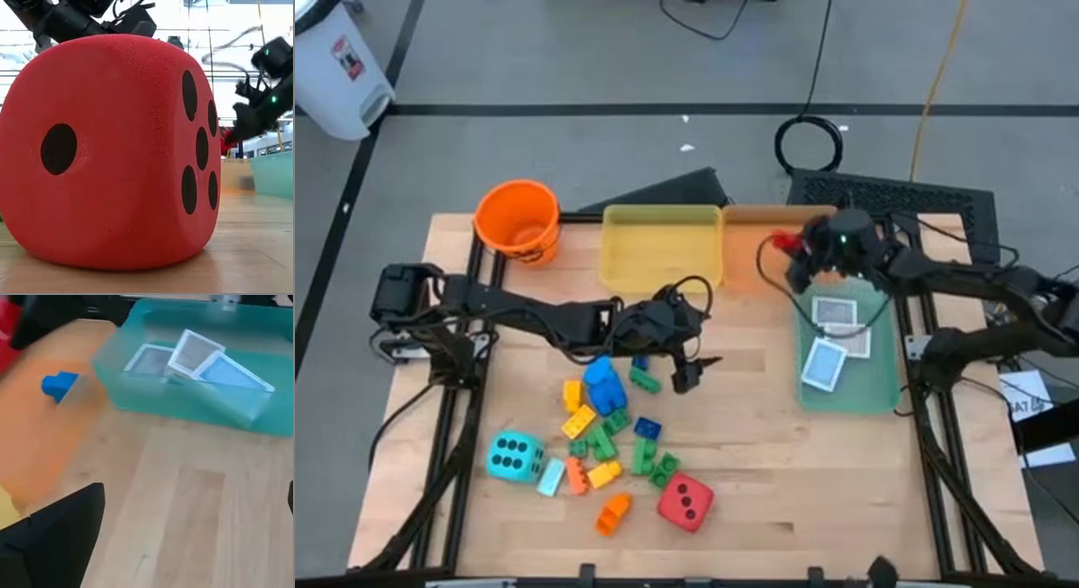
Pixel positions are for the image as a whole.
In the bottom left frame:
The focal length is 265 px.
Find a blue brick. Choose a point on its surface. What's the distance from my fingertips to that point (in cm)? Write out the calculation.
Where the fingertips would meet: at (195, 490), depth ≈ 11.0 cm
Blue brick: at (58, 384), depth ≈ 33.0 cm
Ahead = object depth − fingertip depth = 33.0 − 11.0 = 22.0 cm
Right of the fingertips ≈ -15.0 cm
Down from the fingertips ≈ -9.4 cm
Distance = √(ahead² + right² + down²) = √(22.0² + (-15.0)² + (-9.4)²) = 28.2 cm
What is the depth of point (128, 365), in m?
0.369
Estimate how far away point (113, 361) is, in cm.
33.7
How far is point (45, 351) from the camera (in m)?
0.418
